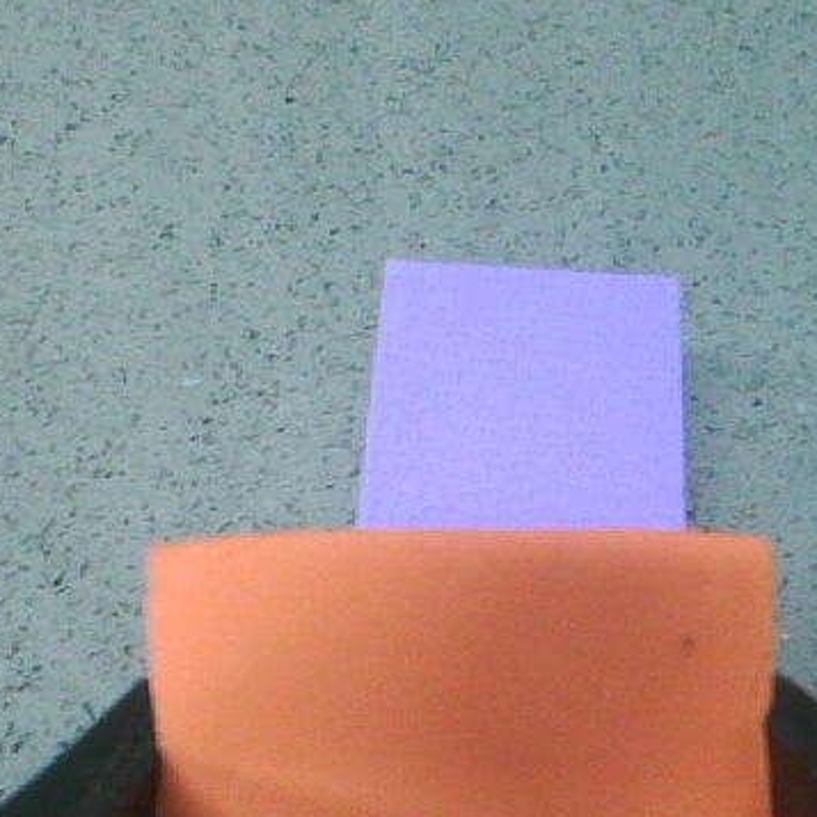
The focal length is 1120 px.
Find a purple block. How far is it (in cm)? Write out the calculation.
Location: (529, 385)
Opposite edges: (371, 394), (680, 394)
Apparent span = 680 - 371 = 309 px
Actual span: about 6.0 cm
Distance from the camera = focal length * actual span / apparent span = 1120 * 6.0 / 309 = 21.7 cm
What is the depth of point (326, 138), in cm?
32.2
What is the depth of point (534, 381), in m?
0.217
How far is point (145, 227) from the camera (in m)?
0.307
